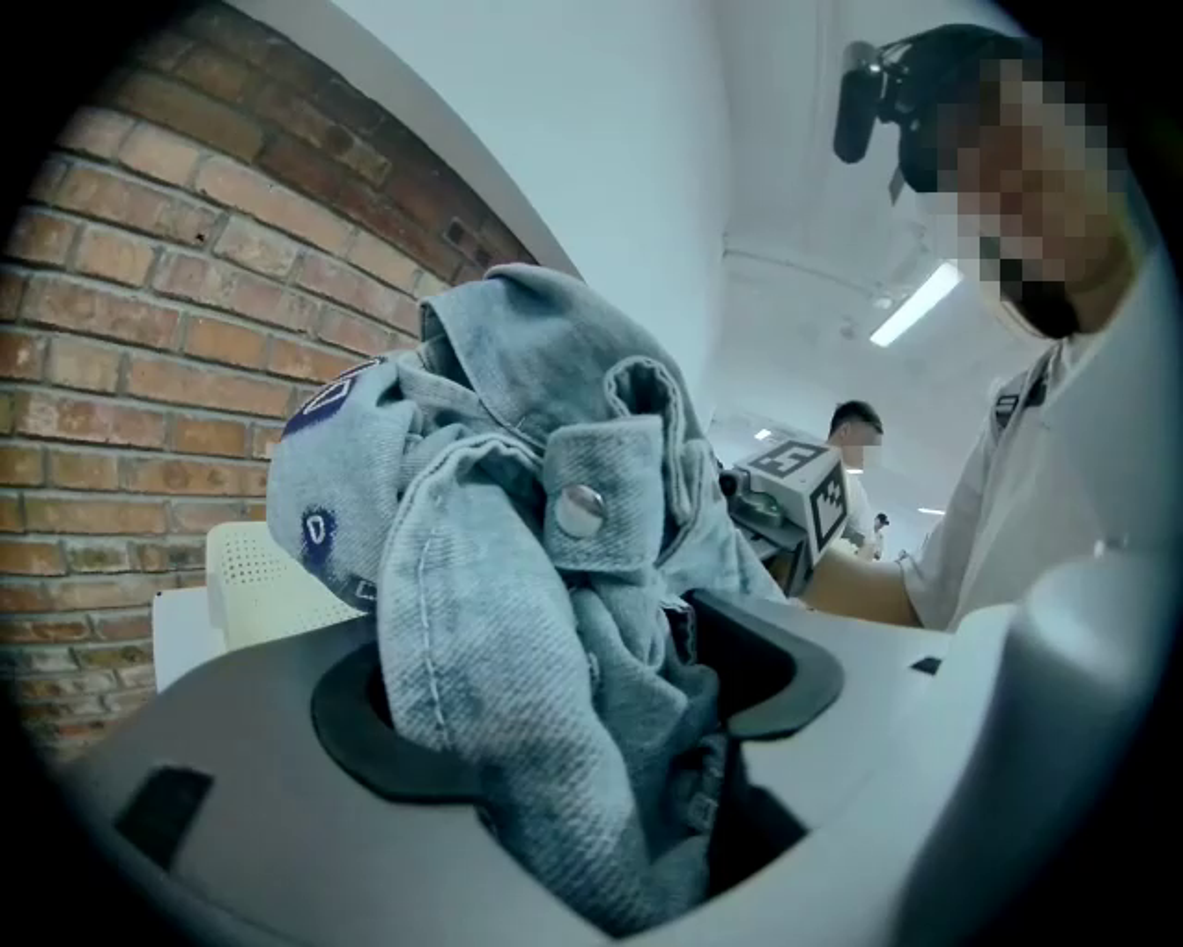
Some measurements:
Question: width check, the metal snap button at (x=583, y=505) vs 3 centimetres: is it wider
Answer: no

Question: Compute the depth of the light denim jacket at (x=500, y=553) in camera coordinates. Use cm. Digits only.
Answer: 7.1

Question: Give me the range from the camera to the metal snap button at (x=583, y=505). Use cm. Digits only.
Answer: 8.0

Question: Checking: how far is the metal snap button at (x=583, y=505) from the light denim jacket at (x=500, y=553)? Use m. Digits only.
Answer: 0.027

